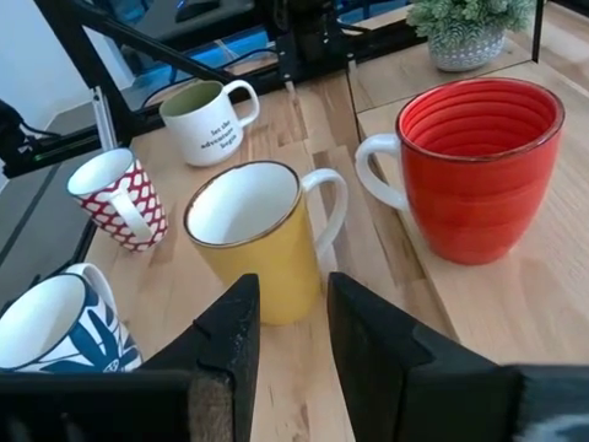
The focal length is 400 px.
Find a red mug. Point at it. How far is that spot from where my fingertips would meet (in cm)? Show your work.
Where the fingertips would meet: pixel (296, 290), depth ≈ 10.9 cm
Red mug: pixel (475, 166), depth ≈ 21.1 cm
Ahead = object depth - fingertip depth = 21.1 - 10.9 = 10.2 cm
Right of the fingertips ≈ 10.5 cm
Down from the fingertips ≈ -4.8 cm
Total distance = √(ahead² + right² + down²) = √(10.2² + 10.5² + (-4.8)²) = 15.4 cm
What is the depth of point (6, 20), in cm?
301.6
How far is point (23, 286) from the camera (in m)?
2.003
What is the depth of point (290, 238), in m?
0.281
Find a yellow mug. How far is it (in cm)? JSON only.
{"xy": [257, 240], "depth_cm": 26.7}
